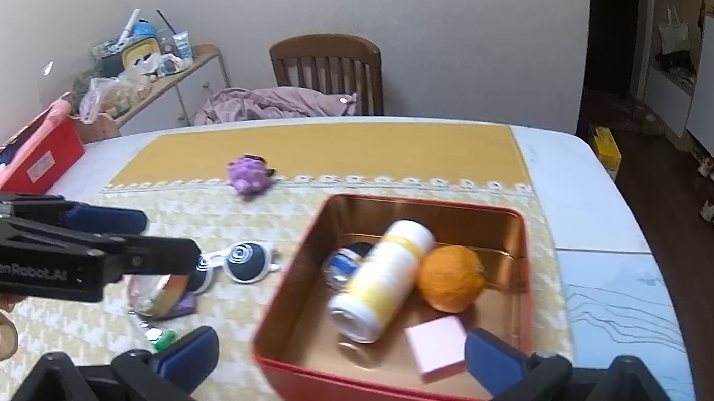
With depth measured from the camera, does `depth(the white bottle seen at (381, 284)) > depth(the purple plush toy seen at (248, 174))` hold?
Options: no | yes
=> no
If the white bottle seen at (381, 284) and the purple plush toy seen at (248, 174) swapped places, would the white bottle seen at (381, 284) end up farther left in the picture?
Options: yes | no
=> yes
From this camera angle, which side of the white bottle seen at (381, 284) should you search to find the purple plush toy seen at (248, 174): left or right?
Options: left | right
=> left
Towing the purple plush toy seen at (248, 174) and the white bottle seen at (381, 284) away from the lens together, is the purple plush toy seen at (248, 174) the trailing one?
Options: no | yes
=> no
